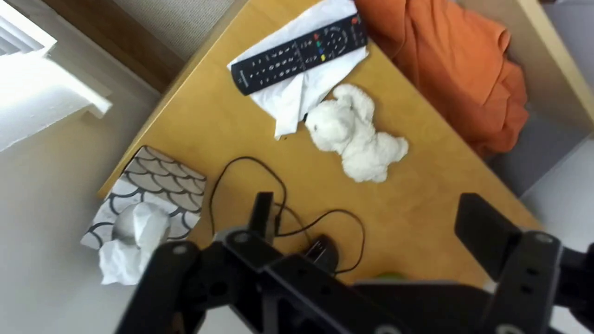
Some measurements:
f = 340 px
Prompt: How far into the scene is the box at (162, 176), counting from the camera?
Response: 19.3 inches

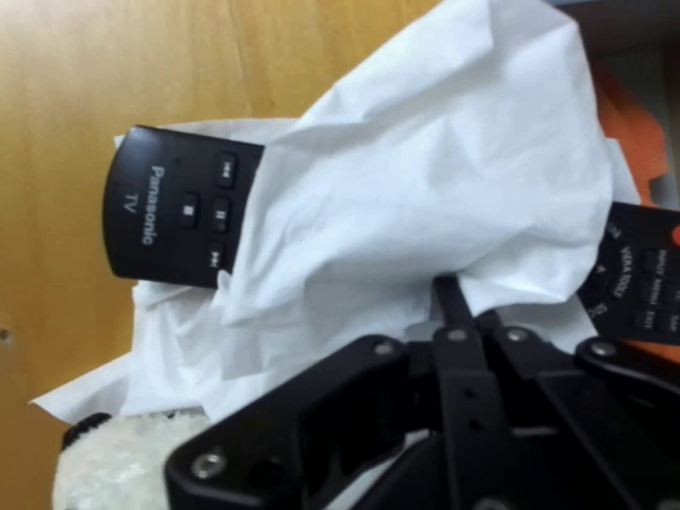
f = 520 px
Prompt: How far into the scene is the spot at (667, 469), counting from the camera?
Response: 2.9 inches

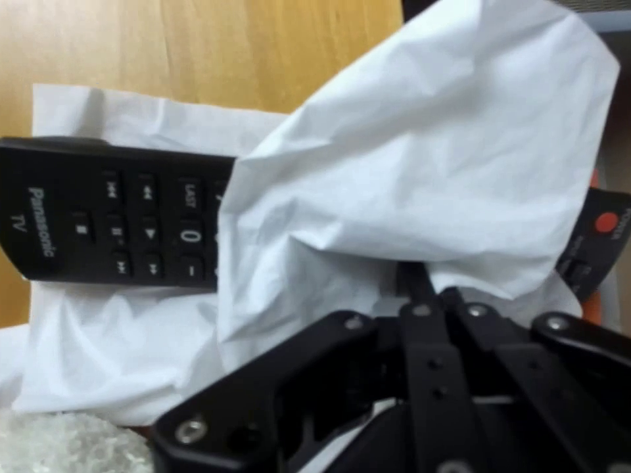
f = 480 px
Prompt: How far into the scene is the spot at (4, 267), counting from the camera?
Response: 7.0 inches

